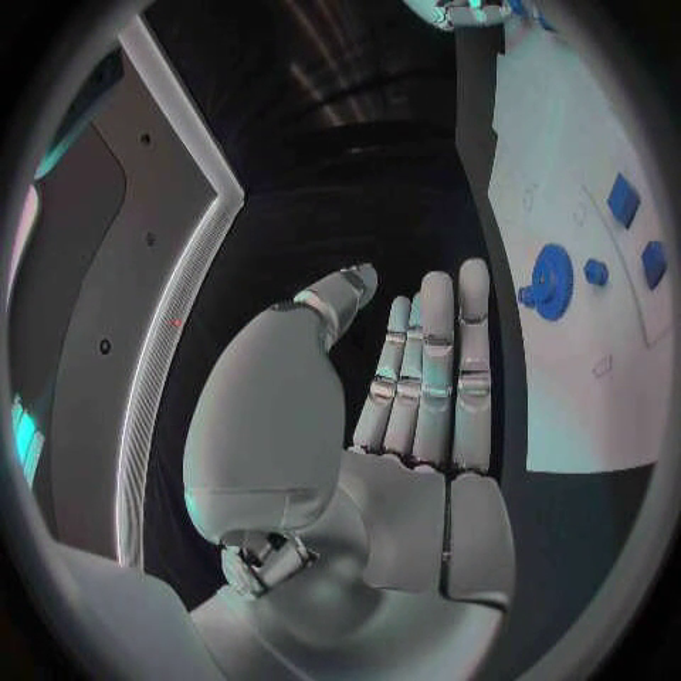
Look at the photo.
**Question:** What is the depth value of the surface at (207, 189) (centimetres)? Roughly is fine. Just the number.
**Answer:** 118

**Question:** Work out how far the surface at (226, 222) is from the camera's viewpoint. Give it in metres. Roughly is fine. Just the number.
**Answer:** 1.38

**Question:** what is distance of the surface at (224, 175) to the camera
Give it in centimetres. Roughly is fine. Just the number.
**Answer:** 127

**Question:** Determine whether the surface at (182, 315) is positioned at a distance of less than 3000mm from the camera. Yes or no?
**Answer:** yes

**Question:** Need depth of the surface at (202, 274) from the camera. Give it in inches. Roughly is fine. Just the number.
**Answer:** 49

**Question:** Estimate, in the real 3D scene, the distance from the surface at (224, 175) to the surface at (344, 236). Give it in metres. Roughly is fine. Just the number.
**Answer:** 1.38

